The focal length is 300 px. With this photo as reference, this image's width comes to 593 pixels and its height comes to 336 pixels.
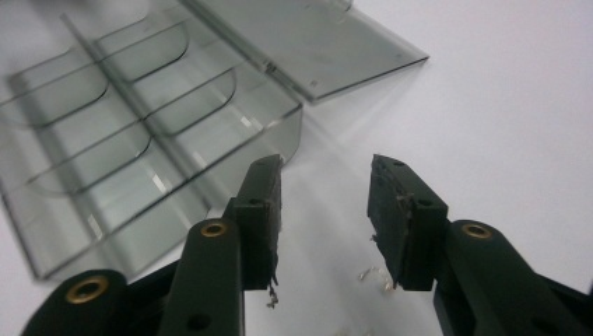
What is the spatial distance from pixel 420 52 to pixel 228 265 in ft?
0.745

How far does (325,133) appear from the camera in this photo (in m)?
0.189

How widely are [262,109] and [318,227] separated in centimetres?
8.3

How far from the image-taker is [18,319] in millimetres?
137

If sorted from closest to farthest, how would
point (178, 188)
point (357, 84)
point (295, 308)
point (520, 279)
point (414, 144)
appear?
point (520, 279)
point (295, 308)
point (178, 188)
point (414, 144)
point (357, 84)

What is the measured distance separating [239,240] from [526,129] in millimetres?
208

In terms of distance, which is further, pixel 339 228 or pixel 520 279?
pixel 339 228

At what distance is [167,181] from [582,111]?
0.885 feet

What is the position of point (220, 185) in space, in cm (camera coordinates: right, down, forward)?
(-4.2, 0.9, 16.9)

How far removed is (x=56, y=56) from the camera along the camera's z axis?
22.0 cm

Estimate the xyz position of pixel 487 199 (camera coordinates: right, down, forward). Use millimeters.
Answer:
(108, 17, 169)

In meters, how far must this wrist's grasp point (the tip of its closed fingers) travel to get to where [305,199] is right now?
0.056

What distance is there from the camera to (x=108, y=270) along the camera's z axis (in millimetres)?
60

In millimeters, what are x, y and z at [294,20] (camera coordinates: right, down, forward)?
(-1, -121, 246)

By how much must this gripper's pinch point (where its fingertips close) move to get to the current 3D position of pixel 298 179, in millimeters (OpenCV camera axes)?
(-7, -2, 61)

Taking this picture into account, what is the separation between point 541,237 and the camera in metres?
0.158

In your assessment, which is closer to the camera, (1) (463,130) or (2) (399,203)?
(2) (399,203)

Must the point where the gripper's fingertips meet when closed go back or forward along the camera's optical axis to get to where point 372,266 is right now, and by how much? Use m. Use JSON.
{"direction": "forward", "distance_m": 0.038}

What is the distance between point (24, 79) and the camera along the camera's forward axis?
20.8 centimetres

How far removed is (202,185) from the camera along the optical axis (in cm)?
17.0

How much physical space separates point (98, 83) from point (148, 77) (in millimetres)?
34

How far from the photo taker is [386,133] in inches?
7.48

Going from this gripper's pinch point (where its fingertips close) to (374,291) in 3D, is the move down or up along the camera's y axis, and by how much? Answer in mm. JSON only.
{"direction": "down", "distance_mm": 50}

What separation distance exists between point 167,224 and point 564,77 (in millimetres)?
283

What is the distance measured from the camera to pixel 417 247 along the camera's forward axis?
0.073 meters

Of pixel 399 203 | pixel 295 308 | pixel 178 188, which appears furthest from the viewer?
pixel 178 188

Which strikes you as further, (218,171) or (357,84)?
(357,84)
